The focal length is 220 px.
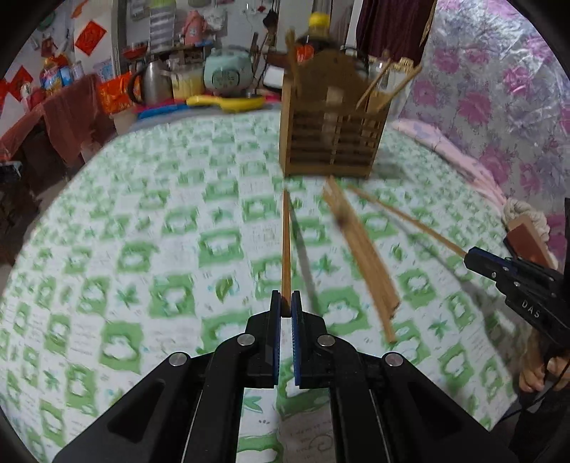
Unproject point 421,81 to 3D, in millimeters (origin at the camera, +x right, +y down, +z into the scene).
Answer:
(475, -568, 499)

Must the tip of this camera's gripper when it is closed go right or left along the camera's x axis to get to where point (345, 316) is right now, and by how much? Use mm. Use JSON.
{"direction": "right", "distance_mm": 50}

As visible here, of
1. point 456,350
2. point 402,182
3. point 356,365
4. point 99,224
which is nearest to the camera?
point 356,365

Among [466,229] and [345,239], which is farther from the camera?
[466,229]

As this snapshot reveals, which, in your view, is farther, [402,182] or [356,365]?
[402,182]

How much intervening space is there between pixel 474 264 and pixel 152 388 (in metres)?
0.25

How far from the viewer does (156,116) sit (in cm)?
61.8

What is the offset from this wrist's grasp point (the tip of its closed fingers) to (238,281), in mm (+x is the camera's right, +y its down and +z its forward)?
(-41, -1, 54)

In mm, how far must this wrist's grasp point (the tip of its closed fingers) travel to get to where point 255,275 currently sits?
67

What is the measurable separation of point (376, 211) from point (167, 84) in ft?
3.33

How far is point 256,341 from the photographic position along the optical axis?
0.07 metres

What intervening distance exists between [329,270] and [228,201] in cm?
14.6

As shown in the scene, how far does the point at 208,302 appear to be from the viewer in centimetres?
16.8

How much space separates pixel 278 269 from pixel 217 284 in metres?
0.06

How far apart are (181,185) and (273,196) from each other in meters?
0.13

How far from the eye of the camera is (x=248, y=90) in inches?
30.60

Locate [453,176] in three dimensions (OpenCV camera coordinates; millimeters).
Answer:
(426, -170, 417)

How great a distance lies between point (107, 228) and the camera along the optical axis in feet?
0.68

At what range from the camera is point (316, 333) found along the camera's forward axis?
0.261ft

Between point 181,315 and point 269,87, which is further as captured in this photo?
point 269,87

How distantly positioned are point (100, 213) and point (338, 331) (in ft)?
1.08

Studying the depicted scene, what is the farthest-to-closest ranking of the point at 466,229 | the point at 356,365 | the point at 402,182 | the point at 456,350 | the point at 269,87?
the point at 269,87 → the point at 402,182 → the point at 466,229 → the point at 456,350 → the point at 356,365

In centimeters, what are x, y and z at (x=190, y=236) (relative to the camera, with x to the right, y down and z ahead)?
(-10.0, -0.7, 21.4)

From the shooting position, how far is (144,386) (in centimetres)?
4.5

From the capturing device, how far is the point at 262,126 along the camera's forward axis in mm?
462

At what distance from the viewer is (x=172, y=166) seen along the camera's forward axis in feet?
1.03

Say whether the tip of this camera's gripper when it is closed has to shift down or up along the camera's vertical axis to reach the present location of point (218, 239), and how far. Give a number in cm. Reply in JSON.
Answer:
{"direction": "up", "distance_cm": 3.8}
